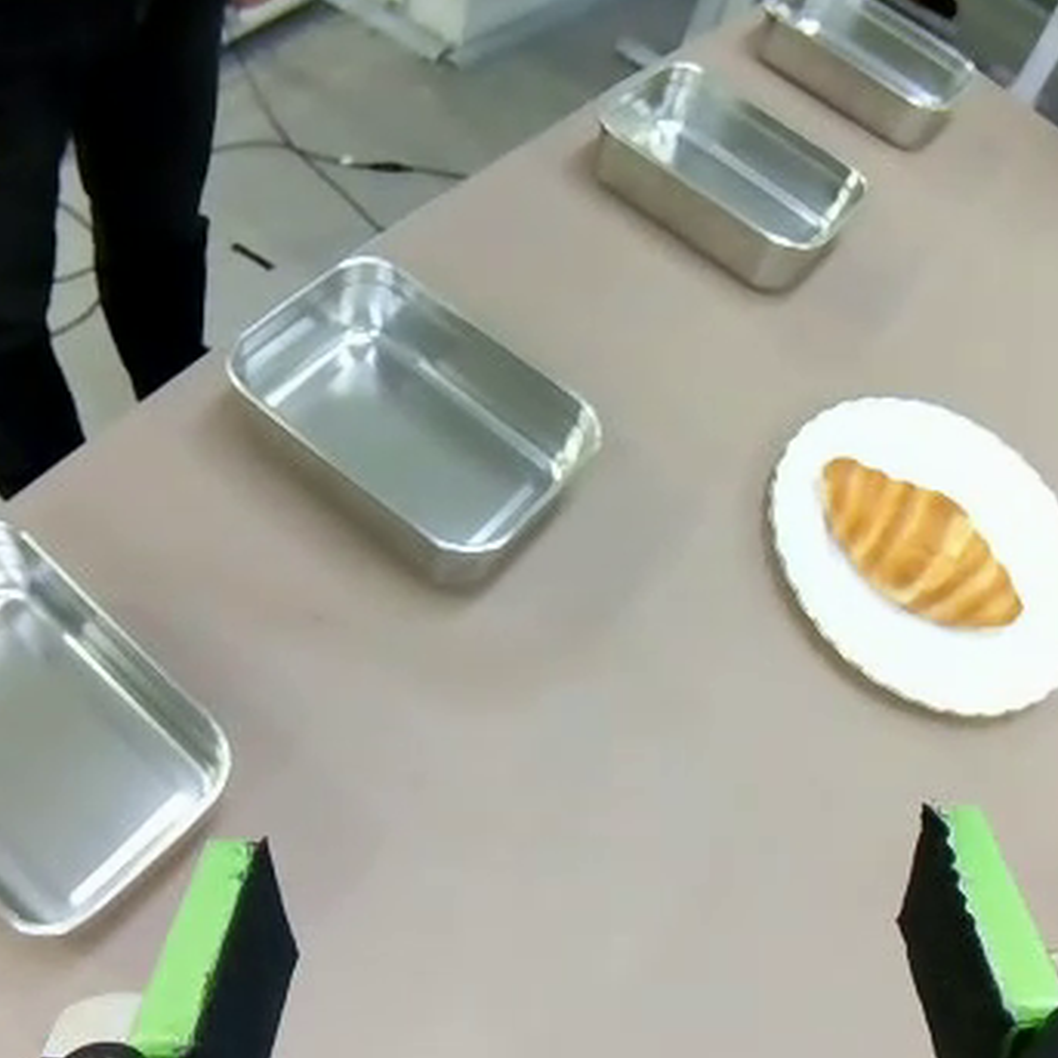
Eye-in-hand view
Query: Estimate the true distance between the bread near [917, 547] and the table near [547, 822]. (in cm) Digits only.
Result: 27.0
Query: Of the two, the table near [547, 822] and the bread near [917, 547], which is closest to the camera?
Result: table
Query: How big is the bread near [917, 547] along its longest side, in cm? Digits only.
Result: 14.1
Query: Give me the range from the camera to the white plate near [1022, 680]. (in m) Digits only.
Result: 0.613
